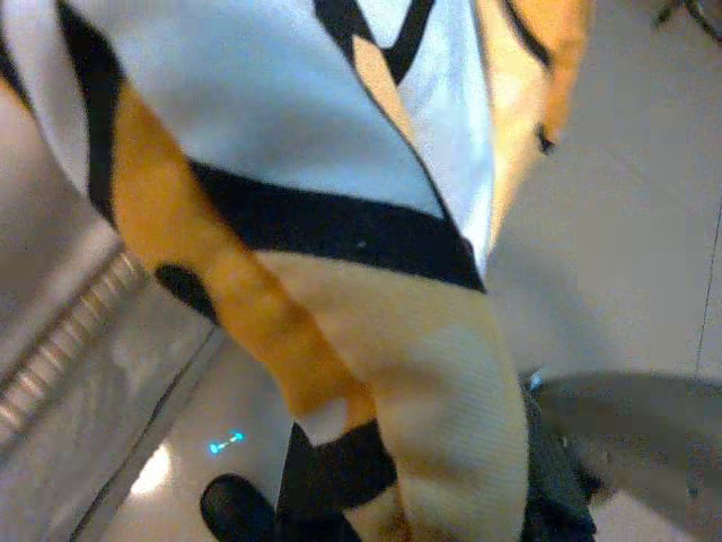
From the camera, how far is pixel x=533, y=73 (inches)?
That's 5.5 in.
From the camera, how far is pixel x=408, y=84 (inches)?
That's 3.4 in.
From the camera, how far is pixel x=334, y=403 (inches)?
That's 2.4 in.
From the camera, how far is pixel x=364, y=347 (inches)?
That's 2.2 in.
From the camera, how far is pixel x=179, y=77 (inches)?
That's 1.9 in.
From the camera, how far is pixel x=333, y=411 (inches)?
That's 2.4 in.
